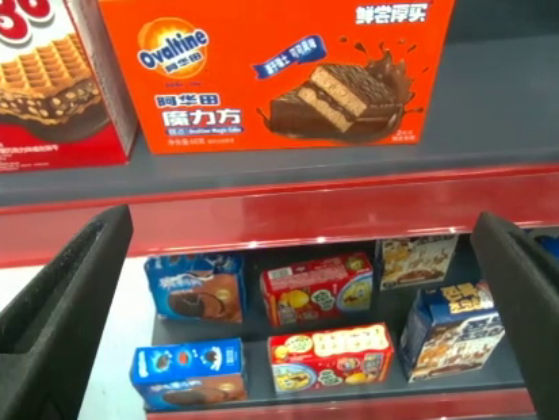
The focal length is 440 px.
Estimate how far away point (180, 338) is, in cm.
56.3
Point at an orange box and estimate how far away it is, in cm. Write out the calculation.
Pixel: (256, 73)
Opposite edges: (125, 77), (435, 77)
Apparent span = 435 - 125 = 310 px
Physical span: about 15.5 cm
Depth = focal length * physical span / apparent span = 440 * 15.5 / 310 = 22.0 cm
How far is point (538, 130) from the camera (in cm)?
24.2
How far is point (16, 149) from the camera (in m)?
0.261
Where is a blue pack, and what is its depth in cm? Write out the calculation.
Pixel: (187, 374)
Opposite edges: (132, 380), (244, 370)
Apparent span = sqrt((244 - 132)^2 + (380 - 370)^2) = 112 px
Physical span: about 12.3 cm
Depth = focal length * physical span / apparent span = 440 * 12.3 / 112 = 48.3 cm
